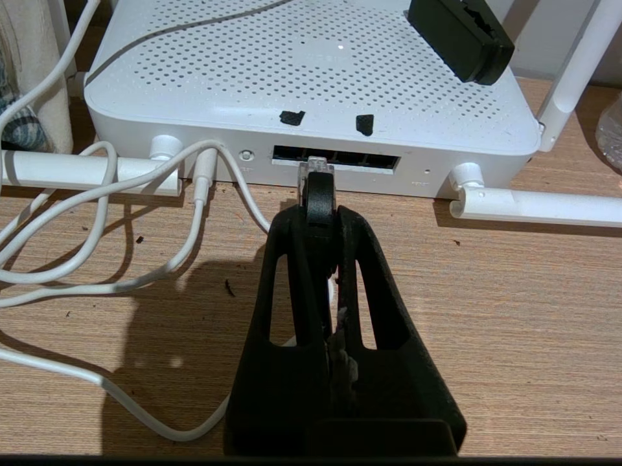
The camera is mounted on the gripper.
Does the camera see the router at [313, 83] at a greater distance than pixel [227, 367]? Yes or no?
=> yes
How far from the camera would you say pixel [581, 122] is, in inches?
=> 10.4
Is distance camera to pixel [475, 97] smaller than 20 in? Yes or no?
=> yes
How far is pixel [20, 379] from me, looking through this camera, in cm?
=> 13.8
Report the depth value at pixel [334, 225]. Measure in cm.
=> 12.0
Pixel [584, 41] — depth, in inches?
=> 7.6
